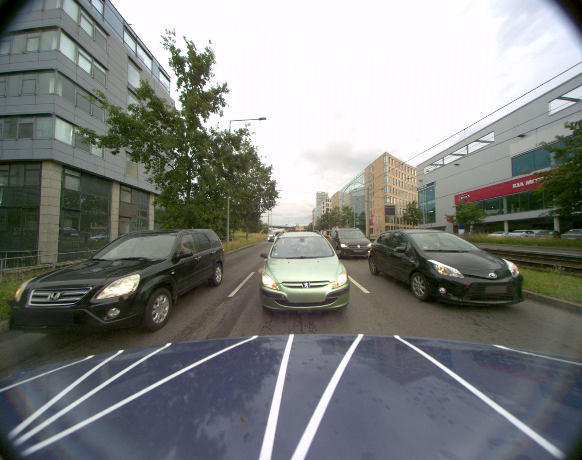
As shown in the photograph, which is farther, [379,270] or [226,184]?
[226,184]

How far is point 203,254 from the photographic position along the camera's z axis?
521cm

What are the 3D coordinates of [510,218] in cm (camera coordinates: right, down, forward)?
(3422, -213, 3210)

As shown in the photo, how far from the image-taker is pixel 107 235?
19.7 meters

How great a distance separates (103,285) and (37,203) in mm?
20753

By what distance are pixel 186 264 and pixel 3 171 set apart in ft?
76.9

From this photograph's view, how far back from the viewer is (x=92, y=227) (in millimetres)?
18254

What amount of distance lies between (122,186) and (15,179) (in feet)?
22.2

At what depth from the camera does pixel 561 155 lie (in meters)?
17.8

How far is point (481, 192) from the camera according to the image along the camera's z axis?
36.6m

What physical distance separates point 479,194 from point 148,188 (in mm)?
52480

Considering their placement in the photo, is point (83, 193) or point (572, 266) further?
point (83, 193)

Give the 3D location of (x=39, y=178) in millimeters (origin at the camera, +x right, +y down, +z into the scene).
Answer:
(-22401, -4768, 18089)

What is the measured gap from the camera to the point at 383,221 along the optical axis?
7098 centimetres

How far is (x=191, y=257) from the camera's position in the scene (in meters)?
4.70

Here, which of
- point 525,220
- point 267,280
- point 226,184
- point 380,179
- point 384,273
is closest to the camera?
point 267,280

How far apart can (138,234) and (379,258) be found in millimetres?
26736

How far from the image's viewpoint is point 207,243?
5608mm

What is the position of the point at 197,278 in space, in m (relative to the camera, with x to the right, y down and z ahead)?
(-2.14, 1.04, 4.64)

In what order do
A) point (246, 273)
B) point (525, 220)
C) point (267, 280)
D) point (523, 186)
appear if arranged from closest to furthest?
point (267, 280) < point (246, 273) < point (523, 186) < point (525, 220)

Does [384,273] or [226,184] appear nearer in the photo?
[384,273]

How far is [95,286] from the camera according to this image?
9.58 feet

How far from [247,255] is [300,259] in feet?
30.0
